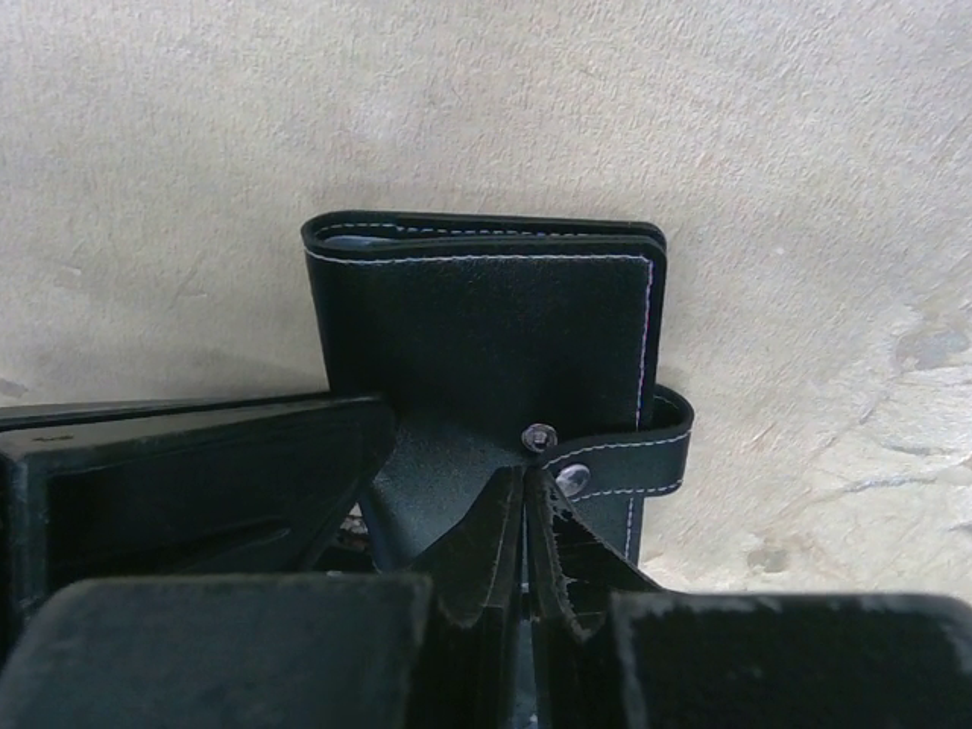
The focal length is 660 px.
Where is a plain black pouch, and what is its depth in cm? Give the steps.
Pixel: (488, 315)
Opposite edges: (331, 390), (655, 378)
Size in the image = sqrt((655 - 331)^2 + (390 - 378)^2) = 324 px
True size: about 7.6 cm
Distance from the camera = focal length * true size / size in the image = 660 * 7.6 / 324 = 15.5 cm
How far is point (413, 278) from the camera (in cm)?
14.0
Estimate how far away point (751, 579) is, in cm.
20.5
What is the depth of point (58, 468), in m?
0.092
